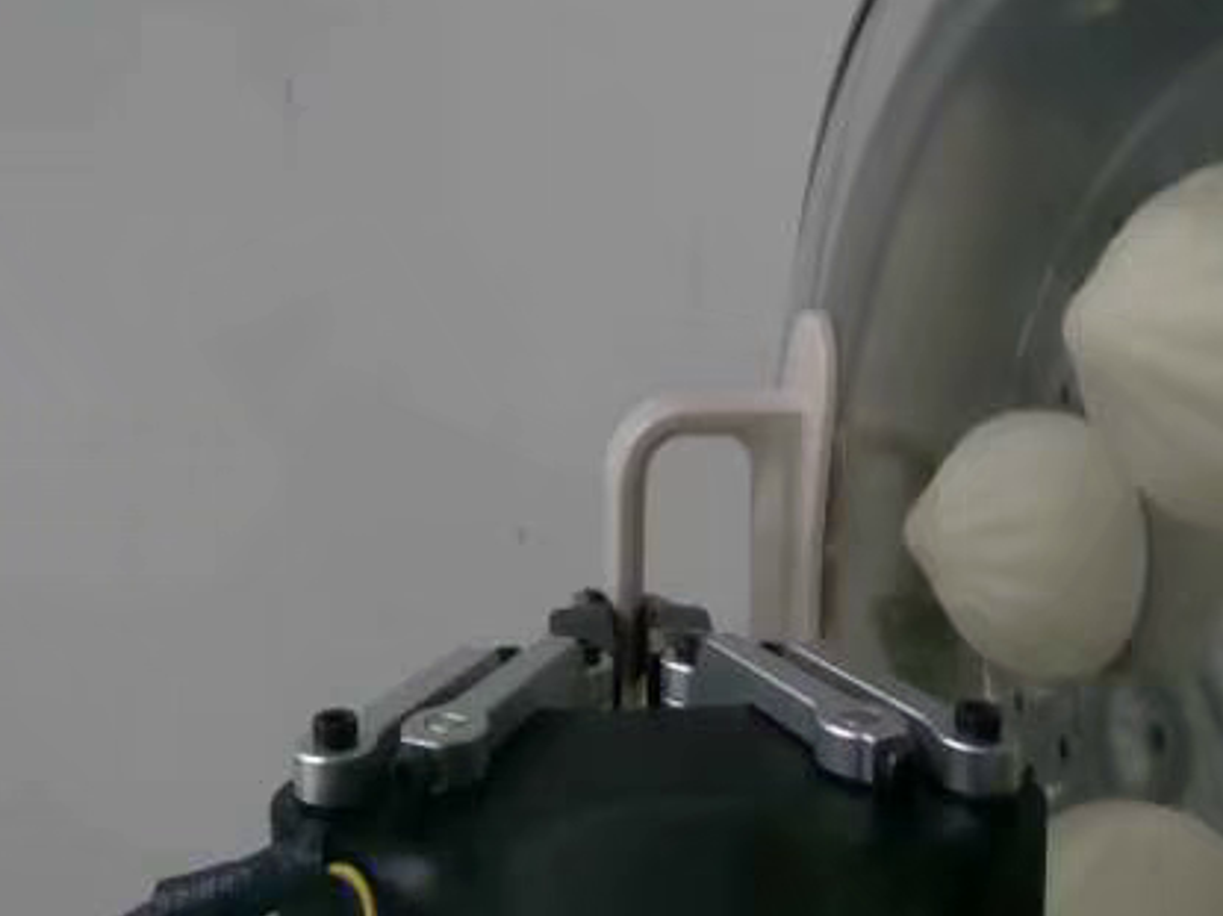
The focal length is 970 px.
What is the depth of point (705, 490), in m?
0.522
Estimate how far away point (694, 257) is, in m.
0.511
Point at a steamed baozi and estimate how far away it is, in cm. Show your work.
Position in the image: (1027, 543)
Edges: (964, 439), (1111, 659)
Span in pixels = sqrt((1111 - 964)^2 + (659 - 439)^2) = 265 px
Actual span: about 7.2 cm
Distance = focal length * actual span / span in pixels = 970 * 7.2 / 265 = 26.4 cm
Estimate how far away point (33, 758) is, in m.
0.542
